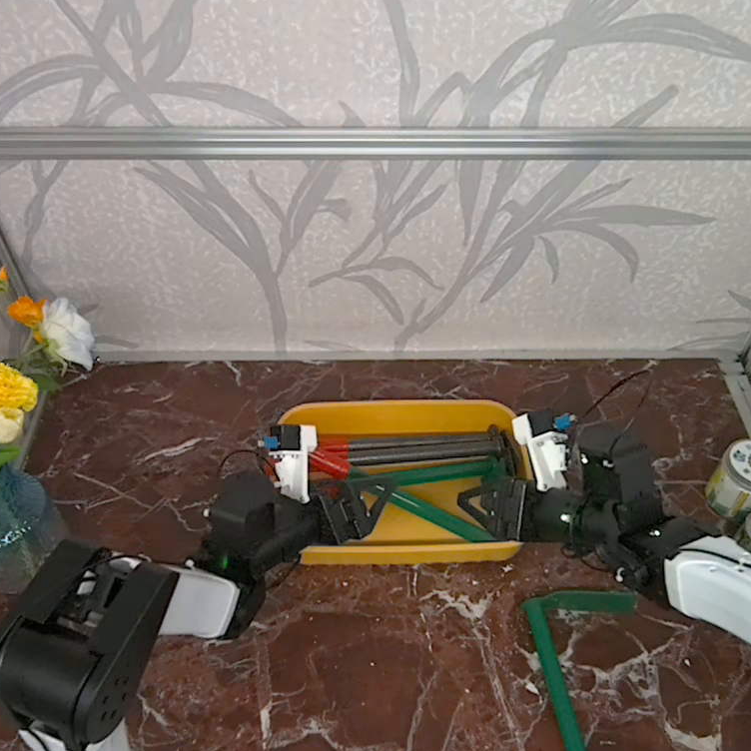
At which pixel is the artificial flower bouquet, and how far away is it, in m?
(0, 385), 0.772 m
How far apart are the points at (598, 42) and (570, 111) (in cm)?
8.9
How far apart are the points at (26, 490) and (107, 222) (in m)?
0.414
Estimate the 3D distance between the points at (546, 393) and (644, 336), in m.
0.222
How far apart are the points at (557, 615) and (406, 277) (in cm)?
55.7
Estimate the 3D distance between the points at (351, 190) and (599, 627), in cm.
68.0
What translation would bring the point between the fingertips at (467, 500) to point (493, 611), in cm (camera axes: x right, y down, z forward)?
4.4, 15.2, 8.1
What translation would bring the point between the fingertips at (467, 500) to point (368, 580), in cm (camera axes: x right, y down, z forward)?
-11.8, 11.8, 11.1
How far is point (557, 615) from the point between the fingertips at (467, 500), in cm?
21.1
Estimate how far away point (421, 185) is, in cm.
104.1
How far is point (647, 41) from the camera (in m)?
0.890
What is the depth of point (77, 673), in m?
0.489
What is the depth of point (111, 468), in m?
1.099
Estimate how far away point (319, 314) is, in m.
1.210
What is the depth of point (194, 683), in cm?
89.0
